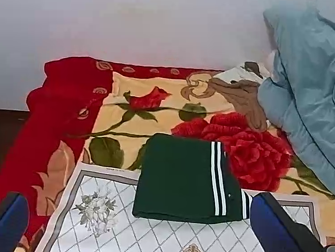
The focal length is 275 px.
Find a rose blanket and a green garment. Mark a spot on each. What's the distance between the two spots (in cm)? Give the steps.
Rose blanket: pixel (136, 105), depth ≈ 111.1 cm
Green garment: pixel (187, 184), depth ≈ 78.6 cm
Gap in the image plane ≈ 28.4 cm
Depth gap = 111.1 − 78.6 = 32.5 cm
Straight-line distance = √(gap in the image plane² + depth gap²) = √(28.4² + 32.5²) = 43.2 cm
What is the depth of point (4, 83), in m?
1.57
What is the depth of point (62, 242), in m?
0.68
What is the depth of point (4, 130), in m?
1.64
